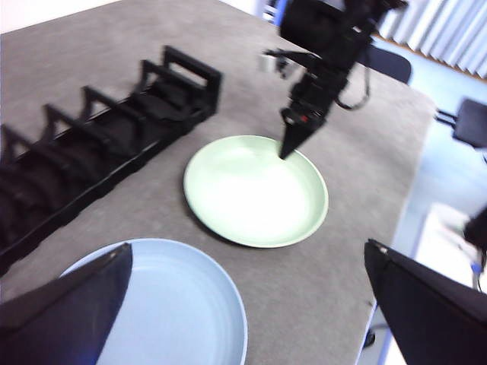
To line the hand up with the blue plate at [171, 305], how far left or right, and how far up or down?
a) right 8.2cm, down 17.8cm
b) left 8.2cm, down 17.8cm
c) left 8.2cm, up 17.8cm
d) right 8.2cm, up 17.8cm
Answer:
b)
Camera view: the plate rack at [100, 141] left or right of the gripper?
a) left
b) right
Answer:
a)
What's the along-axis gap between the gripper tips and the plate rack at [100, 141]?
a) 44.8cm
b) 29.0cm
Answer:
b)
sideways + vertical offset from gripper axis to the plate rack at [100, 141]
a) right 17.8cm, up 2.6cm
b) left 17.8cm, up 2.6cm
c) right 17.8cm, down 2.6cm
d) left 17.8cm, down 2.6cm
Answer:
d)
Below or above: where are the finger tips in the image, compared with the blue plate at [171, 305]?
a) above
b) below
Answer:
a)
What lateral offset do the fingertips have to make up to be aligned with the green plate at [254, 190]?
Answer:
right 0.8cm
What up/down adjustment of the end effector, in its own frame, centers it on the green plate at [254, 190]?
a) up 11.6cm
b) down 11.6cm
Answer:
b)
